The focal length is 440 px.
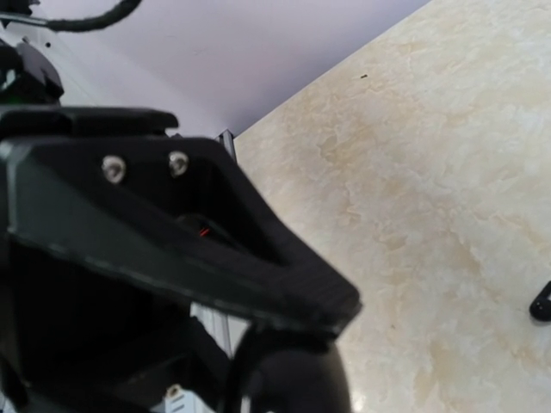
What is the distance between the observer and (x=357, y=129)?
52.6cm

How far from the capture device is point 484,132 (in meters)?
0.396

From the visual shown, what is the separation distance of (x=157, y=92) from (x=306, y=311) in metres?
0.689

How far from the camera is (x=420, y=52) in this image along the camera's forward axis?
55.1 centimetres

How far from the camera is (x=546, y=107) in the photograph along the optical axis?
1.200 feet

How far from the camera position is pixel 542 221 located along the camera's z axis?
302mm

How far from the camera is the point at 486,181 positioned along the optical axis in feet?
1.177

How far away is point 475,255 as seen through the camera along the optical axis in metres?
0.322

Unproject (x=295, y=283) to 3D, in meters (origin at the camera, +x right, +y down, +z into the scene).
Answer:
(0.005, 0.014, 0.082)

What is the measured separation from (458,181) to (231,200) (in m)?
0.319

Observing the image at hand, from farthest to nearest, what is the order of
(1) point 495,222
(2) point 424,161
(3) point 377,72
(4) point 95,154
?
(3) point 377,72 → (2) point 424,161 → (1) point 495,222 → (4) point 95,154

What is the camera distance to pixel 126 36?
25.11 inches

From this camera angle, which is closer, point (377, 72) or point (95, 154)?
point (95, 154)

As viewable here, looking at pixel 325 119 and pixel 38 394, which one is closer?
pixel 38 394

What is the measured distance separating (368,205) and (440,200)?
0.076m

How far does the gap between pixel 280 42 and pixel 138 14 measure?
0.748 ft

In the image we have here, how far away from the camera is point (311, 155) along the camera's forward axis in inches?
21.63

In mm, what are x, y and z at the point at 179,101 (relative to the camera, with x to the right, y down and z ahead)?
(-154, -177, 720)

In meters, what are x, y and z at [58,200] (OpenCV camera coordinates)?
(-0.045, -0.001, 0.087)

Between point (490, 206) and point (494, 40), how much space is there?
0.832 ft

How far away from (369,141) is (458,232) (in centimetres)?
18.4

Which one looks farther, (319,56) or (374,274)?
(319,56)

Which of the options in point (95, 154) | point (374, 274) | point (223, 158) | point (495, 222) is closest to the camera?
point (95, 154)
